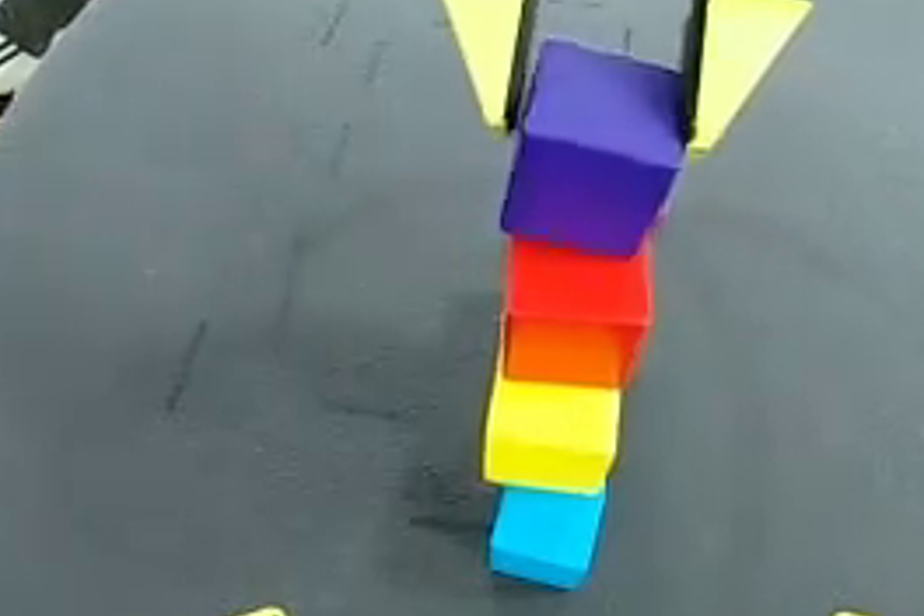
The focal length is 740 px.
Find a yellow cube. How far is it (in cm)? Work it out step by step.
Position in the image: (547, 435)
Edge pixels: (488, 416), (619, 438)
Span in pixels = √((619 − 488)² + (438 − 416)²) = 133 px
Actual span ≈ 3.1 cm
Depth = focal length × actual span / span in pixels = 740 × 3.1 / 133 = 17.2 cm
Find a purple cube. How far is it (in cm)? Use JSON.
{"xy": [603, 145], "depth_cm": 13.6}
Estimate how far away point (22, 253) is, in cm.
28.0
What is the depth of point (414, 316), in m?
0.29
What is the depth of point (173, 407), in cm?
25.6
